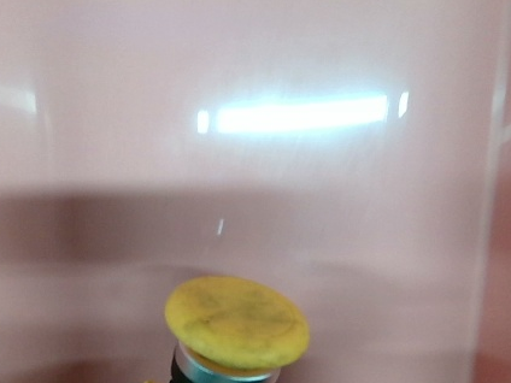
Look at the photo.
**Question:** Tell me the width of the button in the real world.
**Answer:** Roughly 4.0 centimetres

